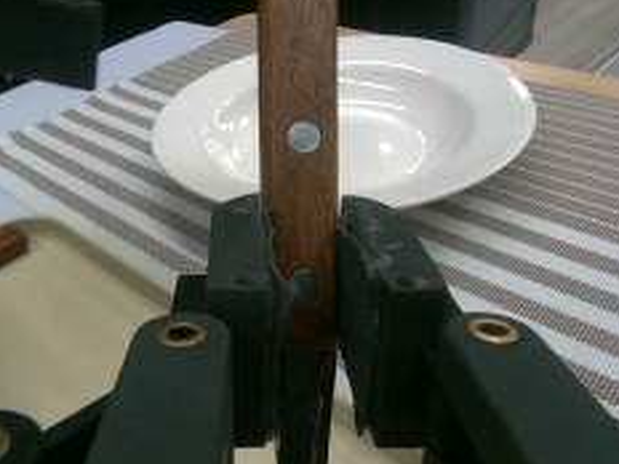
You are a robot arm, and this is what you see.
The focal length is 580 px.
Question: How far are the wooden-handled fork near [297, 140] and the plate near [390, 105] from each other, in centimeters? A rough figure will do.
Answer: Roughly 30cm.

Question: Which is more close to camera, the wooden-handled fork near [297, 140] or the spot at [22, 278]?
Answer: The wooden-handled fork near [297, 140], it seems.

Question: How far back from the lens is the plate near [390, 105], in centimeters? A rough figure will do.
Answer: Close to 38cm.

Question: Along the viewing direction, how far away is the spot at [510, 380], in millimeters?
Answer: I'd estimate 65mm.

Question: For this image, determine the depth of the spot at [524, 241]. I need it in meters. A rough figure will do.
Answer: About 0.29m.

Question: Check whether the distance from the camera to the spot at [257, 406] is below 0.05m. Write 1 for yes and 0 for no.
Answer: 0

